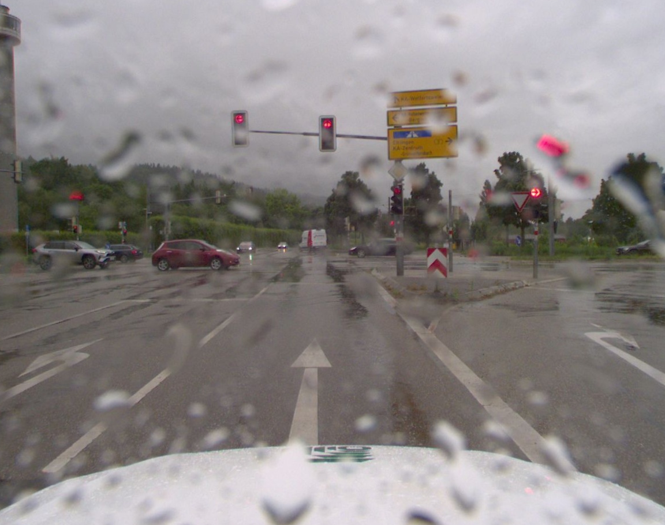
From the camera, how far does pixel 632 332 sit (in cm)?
904

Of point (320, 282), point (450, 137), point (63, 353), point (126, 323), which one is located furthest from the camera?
point (450, 137)

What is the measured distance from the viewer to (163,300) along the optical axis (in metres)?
13.8

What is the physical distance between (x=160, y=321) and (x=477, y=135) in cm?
1453

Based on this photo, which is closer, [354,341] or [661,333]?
[354,341]

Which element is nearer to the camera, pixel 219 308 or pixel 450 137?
pixel 219 308

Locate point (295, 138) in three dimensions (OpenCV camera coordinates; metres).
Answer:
(-1.46, -4.70, 21.09)

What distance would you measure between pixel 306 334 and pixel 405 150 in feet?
45.3

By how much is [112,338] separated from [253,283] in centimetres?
966

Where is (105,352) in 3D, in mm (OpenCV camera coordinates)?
(-3053, 1180, 7497)

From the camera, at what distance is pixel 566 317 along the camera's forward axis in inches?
416

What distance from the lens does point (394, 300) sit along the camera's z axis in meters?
14.0

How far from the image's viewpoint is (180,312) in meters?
11.6

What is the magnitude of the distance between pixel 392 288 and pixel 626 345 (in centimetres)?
740

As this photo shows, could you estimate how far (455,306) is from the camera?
1222 centimetres

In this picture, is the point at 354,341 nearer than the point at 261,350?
No

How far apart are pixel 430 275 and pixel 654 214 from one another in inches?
1769

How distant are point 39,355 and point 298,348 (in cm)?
338

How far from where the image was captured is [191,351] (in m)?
7.57

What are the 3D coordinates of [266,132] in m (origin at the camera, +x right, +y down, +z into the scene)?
(-2.58, -5.01, 21.36)

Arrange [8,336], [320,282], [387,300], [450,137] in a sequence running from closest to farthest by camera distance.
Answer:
[8,336], [387,300], [320,282], [450,137]

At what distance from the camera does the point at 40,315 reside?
452 inches

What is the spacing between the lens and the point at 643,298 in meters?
13.9
